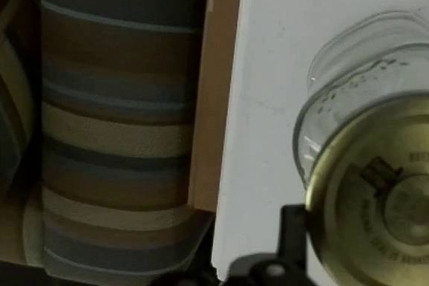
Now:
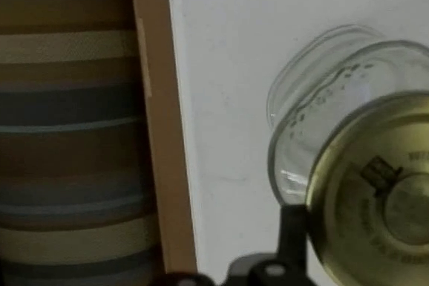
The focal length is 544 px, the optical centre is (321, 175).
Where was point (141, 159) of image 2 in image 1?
[189, 70]
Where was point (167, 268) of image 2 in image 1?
[192, 178]
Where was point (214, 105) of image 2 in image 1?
[269, 33]
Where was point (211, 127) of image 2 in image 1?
[261, 53]
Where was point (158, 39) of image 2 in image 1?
out of view
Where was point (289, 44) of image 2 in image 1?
out of view
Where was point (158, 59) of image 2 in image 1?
out of view
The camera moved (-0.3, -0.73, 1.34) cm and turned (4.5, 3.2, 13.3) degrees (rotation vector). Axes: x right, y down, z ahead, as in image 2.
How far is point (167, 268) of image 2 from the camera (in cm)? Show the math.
In image 1: (192, 178)
Lens distortion: small
Corrected for the turn = (192, 178) rotated by (-4.5, -3.2, -13.3) degrees = (168, 255)
Disparity in y = 255 - 268 = -13 px
Pixels from centre = 255 - 175 = 80 px
Depth = (focal length * move down - pixels from centre * move ahead) / disparity = (544 * (-0.73) - 80 * 1.34) / (-13) = (-397.12 - 107.2) / (-13) = -504.32 / (-13) = 38.8 cm
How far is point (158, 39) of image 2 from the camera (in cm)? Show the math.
In image 1: out of view, so can't triangulate
Depth by eye: about 32.3 cm
